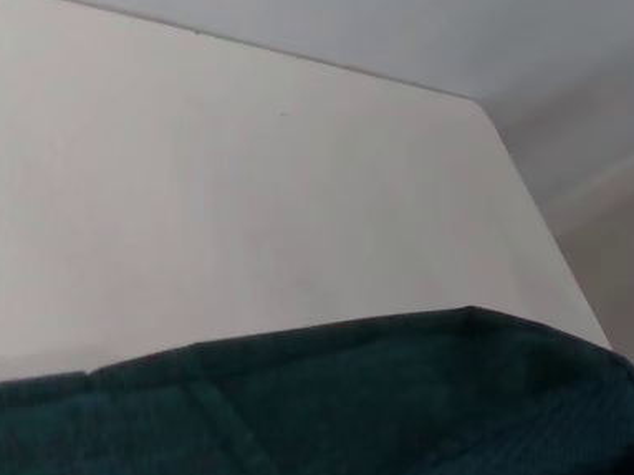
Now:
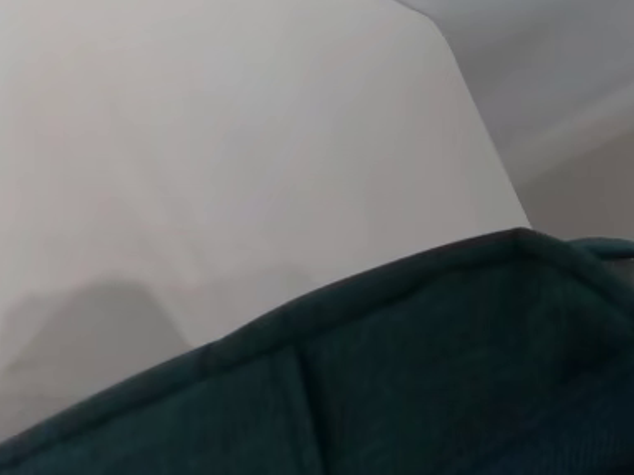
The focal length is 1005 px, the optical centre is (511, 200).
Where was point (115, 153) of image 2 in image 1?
[192, 297]
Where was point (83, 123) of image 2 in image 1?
[165, 277]
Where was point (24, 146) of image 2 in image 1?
[119, 308]
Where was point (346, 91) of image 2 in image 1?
[393, 192]
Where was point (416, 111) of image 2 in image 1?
[461, 196]
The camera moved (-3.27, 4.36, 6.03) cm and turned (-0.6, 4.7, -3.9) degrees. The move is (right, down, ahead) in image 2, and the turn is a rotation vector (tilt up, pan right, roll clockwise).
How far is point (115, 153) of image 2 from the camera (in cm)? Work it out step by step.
In image 1: (192, 297)
Lens distortion: small
With the camera's turn undone = (192, 297) rotated by (0.6, -4.7, 3.9) degrees = (93, 264)
Parallax in y = 264 - 153 = 111 px
Pixels from centre = 264 - 200 = 64 px
Depth = (focal length * move down - pixels from centre * move ahead) / parallax = (1005 * 4.36 - 64 * 6.03) / 111 = (4381.8 - 385.92) / 111 = 3995.88 / 111 = 36.0 cm
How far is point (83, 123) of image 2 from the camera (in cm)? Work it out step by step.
In image 1: (165, 277)
Lens distortion: small
With the camera's turn undone = (165, 277) rotated by (0.6, -4.7, 3.9) degrees = (66, 241)
Parallax in y = 241 - 123 = 118 px
Pixels from centre = 241 - 200 = 41 px
Depth = (focal length * move down - pixels from centre * move ahead) / parallax = (1005 * 4.36 - 41 * 6.03) / 118 = (4381.8 - 247.23) / 118 = 4134.57 / 118 = 35.0 cm
